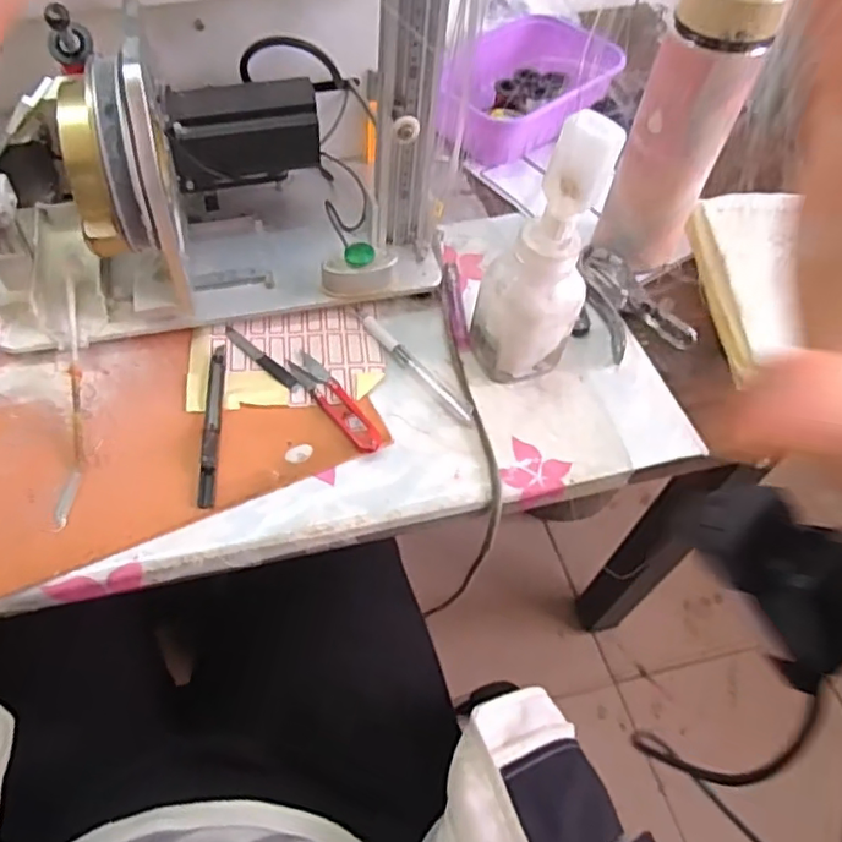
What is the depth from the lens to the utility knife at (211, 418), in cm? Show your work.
Edge pixels: (219, 345), (205, 510)
Actual size across the line of sight ≈ 12.1 cm
Apparent size = √((219 - 205)² + (510 - 345)²) = 166 px
Focal length ≈ 720 px
Depth = focal length · actual size / apparent size = 720 · 12.1 / 166 = 52.5 cm
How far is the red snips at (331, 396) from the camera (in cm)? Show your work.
Edge pixels: (297, 359), (379, 450)
Actual size across the line of sight ≈ 9.0 cm
Apparent size = √((379 - 297)² + (450 - 359)²) = 122 px
Depth = focal length · actual size / apparent size = 720 · 9.0 / 122 = 53.1 cm
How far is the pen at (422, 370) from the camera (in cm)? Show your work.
Edge pixels: (359, 317), (472, 421)
Actual size across the line of sight ≈ 11.8 cm
Apparent size = √((472 - 359)² + (421 - 317)²) = 154 px
Depth = focal length · actual size / apparent size = 720 · 11.8 / 154 = 55.2 cm
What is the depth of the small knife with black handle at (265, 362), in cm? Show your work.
Edge pixels: (225, 330), (296, 387)
Actual size across the line of sight ≈ 7.1 cm
Apparent size = √((296 - 225)² + (387 - 330)²) = 91 px
Depth = focal length · actual size / apparent size = 720 · 7.1 / 91 = 56.2 cm
